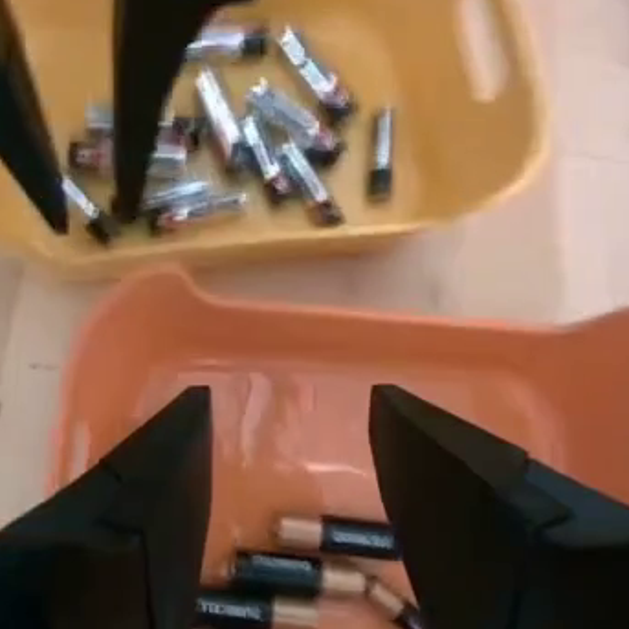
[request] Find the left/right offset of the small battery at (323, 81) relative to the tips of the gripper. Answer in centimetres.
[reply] Right 2.7 cm
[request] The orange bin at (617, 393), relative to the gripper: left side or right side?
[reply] Right
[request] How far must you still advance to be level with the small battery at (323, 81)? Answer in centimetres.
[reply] Approximately 17.8 cm
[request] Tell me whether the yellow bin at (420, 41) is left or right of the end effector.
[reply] Right
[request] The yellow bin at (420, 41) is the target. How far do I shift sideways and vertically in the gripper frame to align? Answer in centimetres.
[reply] Right 6.6 cm / up 7.3 cm
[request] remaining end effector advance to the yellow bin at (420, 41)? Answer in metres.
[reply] Approximately 0.176 m
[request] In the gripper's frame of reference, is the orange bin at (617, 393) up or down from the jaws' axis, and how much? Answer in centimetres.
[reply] Down 4.4 cm
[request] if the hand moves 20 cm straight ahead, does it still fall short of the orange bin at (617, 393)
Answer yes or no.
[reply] No
